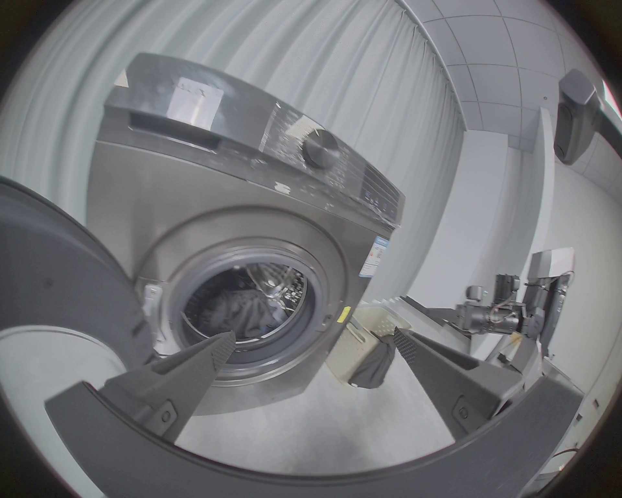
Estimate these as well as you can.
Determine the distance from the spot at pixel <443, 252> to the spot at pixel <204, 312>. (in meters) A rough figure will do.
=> 2.52 meters.
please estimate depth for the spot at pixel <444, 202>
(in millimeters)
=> 1793 millimeters.
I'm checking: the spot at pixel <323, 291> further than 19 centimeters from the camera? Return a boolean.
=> True
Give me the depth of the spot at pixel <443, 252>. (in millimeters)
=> 1874 millimeters.
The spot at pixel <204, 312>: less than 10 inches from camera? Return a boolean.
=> False
